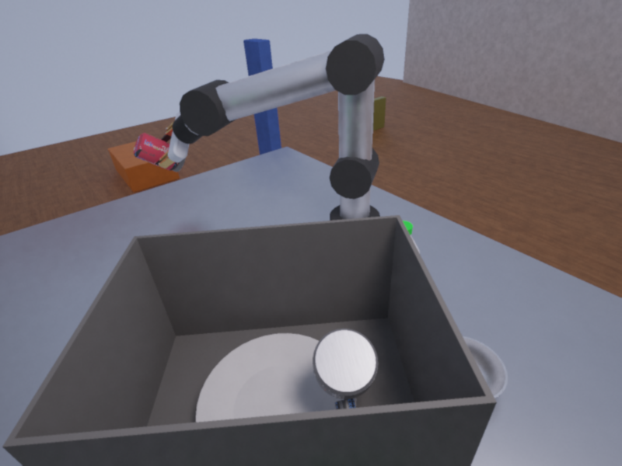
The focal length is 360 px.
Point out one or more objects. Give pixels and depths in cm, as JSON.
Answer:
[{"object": "jar", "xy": [154, 151], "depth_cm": 95.8}, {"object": "can", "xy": [344, 363], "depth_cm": 46.0}]

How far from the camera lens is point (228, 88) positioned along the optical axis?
0.75 m

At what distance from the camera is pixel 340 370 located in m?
0.46

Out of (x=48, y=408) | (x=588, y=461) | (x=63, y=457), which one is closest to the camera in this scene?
(x=63, y=457)

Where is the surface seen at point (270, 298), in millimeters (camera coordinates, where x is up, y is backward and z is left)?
(-113, -613, 70)

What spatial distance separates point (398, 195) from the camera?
2497mm

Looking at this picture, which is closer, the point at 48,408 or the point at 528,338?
the point at 48,408

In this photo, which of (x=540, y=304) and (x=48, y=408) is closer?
(x=48, y=408)

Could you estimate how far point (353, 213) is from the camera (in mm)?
868

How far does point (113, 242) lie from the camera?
92.6 centimetres

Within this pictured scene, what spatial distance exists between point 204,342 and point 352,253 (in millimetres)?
308

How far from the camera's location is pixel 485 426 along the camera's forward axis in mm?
313

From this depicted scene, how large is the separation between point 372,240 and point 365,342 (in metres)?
0.16

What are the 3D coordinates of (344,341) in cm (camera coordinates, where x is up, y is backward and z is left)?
(-14.4, -47.6, -4.5)

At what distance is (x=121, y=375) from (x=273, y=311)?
9.86 inches

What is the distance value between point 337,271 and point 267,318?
15.8 cm

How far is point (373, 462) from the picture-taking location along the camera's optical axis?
0.34m

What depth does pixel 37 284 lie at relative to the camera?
801 millimetres
